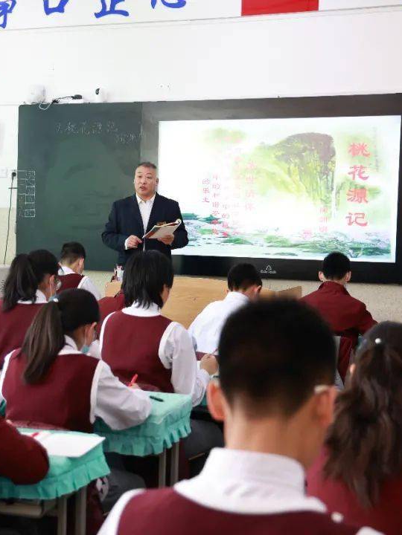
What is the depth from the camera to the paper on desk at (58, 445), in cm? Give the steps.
Opposite edges: (23, 433), (103, 439)
Actual size parallel to the image plane: about 22.6 cm
Size in pixels = sqrt((103 - 23)^2 + (439 - 433)^2) = 80 px
Focal length: about 750 px
Distance = focal length * actual size / size in pixels = 750 * 22.6 / 80 = 211.9 cm
